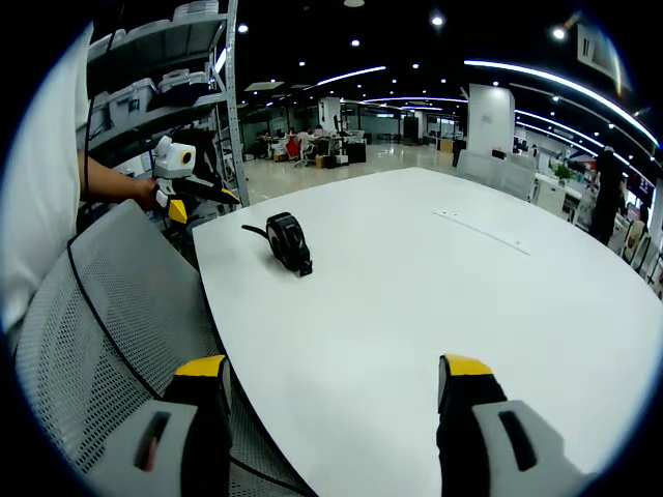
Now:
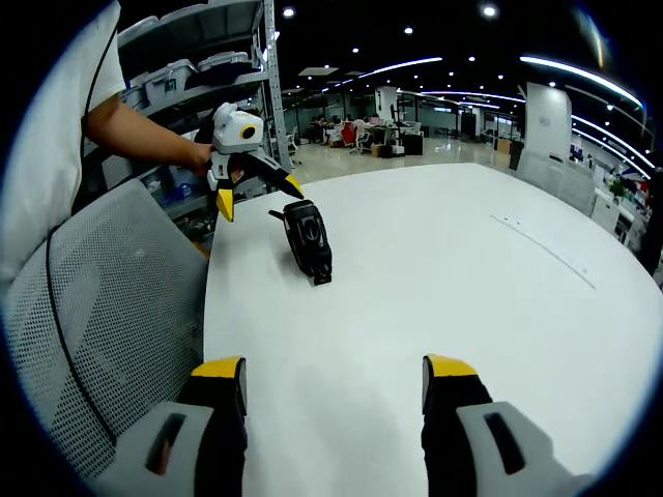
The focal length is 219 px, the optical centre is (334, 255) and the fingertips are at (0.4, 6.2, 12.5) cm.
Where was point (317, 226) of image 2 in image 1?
[298, 231]
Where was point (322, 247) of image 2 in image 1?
[301, 248]
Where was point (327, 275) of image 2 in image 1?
[309, 267]
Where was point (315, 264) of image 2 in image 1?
[298, 261]
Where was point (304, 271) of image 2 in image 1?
[289, 268]
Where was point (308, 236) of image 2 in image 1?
[292, 239]
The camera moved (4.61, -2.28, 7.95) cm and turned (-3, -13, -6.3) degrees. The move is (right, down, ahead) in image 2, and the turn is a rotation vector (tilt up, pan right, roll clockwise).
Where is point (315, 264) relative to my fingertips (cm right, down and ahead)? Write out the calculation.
In image 1: (298, 261)
Lens distortion: small
Corrected for the turn = (298, 261) rotated by (3, 13, 6.3) degrees = (348, 248)
Parallax in x = 348 - 315 = 33 px
Pixels from centre = 348 - 334 = 14 px
Depth = (focal length * move right - pixels from centre * move ahead) / parallax = (219 * 4.61 - 14 * 7.95) / 33 = (1009.59 - 111.3) / 33 = 898.29 / 33 = 27.2 cm
Right of the camera = (x - centre x) * depth / focal length = (315 - 334) * 27.2 / 219 = -2.4 cm
Down from the camera = (y - centre y) * depth / focal length = (264 - 255) * 27.2 / 219 = 1.1 cm
From the fingertips = (right, down, depth) - fingertips = (-2.4, 1.1, 27.2) - (0.4, 6.2, 12.5) = (-2.8, -5.1, 14.7) cm
Between the fingers? no
